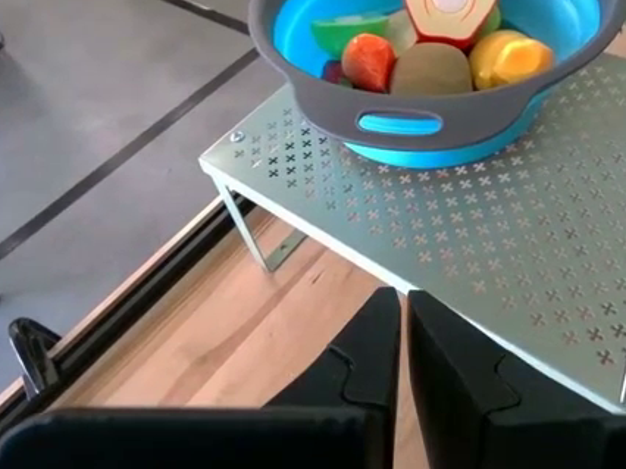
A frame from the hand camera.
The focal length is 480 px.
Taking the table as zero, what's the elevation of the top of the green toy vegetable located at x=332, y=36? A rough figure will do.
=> Around 210 millimeters
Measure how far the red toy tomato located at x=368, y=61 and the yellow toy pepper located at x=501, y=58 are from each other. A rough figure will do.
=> Around 72 millimeters
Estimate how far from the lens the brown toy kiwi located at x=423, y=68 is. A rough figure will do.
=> Around 265 millimeters
